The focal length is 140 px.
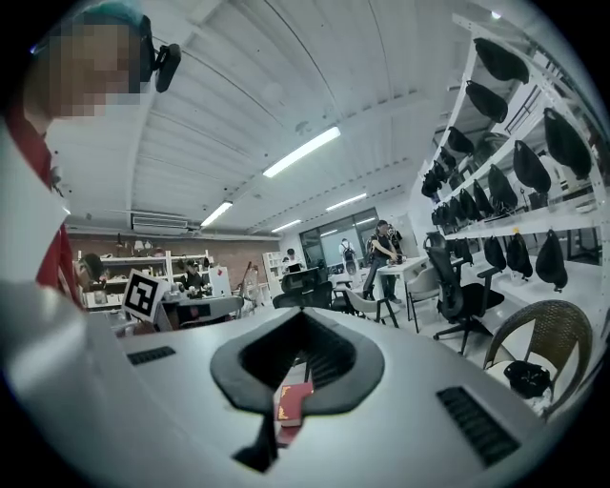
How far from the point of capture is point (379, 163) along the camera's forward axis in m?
2.886

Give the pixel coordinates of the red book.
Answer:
[284,405]

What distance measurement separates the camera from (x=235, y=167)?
2.133 m

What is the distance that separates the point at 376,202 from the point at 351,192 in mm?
1080

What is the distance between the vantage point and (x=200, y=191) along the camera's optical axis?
7.903ft

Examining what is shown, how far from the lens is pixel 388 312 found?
130.3 centimetres

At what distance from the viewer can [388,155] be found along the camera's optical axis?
2.624 metres

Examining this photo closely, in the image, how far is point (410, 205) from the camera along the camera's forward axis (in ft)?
13.349

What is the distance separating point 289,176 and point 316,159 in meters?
0.678

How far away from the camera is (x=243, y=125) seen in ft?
4.715

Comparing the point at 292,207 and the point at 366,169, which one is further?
the point at 292,207

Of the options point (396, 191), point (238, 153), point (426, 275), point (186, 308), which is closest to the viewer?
point (186, 308)

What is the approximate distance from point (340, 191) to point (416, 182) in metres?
2.599

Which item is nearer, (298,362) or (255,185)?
(298,362)

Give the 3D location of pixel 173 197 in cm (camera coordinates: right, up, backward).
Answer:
(-264.8, 81.9, -226.7)

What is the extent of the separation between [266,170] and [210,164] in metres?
0.955

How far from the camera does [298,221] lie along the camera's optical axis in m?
4.478

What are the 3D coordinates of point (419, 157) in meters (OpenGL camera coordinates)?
(2.743, 1.915, -2.612)
